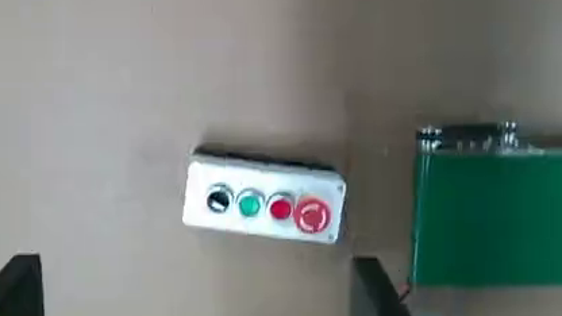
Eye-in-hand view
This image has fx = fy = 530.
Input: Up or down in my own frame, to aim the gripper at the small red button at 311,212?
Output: It's down in the gripper's frame.
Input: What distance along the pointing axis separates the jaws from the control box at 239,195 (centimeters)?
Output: Roughly 39.8 cm ahead of the tips.
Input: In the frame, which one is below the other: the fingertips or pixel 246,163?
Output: In the frame, the fingertips are below pixel 246,163.
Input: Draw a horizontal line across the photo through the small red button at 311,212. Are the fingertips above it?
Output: No.
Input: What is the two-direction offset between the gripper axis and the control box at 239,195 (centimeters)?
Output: It's 1.4 cm right and 10.8 cm down in the gripper's frame.
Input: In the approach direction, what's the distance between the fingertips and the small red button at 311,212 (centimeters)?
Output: 38.7 cm forward.
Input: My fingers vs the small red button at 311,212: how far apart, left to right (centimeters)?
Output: 9.0 cm right, roughly.
